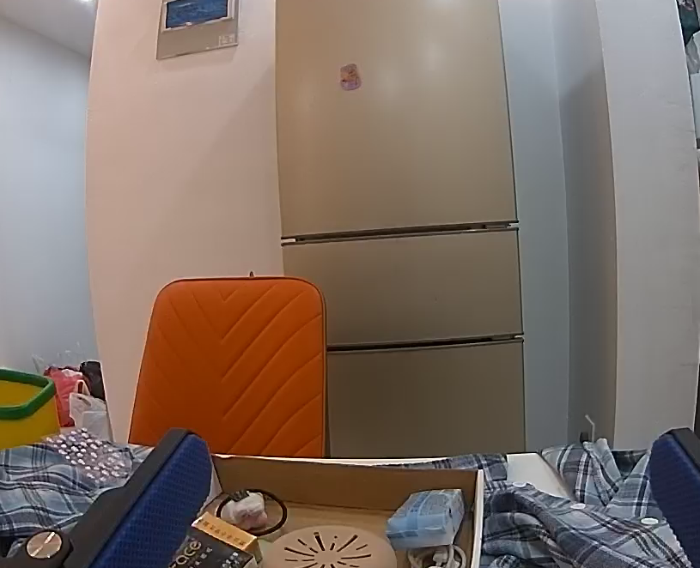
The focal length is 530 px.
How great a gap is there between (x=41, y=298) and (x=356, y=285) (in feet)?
9.039

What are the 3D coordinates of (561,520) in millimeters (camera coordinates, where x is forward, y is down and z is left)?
(312, 162, -138)

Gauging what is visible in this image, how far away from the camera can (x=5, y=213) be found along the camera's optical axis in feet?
8.842

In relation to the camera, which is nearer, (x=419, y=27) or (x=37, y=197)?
(x=419, y=27)

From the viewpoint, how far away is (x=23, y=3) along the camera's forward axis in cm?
231.1

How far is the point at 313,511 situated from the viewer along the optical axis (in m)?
0.408

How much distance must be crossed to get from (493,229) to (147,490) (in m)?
1.065

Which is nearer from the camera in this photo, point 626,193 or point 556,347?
point 626,193

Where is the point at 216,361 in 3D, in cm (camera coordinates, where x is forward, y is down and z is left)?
(78.3, 11.7, 20.6)

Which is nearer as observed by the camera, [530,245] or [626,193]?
[626,193]

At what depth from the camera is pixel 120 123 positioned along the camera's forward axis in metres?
1.734

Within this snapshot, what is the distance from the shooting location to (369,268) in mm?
1131

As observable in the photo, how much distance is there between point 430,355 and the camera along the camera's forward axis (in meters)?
1.128

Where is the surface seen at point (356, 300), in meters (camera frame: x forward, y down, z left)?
(1.142, 0.036, -0.013)

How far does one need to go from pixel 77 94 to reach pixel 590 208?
342.1 cm

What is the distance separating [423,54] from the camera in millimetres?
1073

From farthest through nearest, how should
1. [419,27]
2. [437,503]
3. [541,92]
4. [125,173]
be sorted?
1. [125,173]
2. [541,92]
3. [419,27]
4. [437,503]

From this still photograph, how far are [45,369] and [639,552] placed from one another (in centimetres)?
349.8

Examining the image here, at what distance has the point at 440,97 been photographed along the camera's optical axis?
1077 mm

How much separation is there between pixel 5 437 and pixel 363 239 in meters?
0.826

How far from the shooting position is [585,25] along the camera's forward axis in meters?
1.174

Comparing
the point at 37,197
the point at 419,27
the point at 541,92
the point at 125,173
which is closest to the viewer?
the point at 419,27

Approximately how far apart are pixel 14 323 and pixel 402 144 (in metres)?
2.804
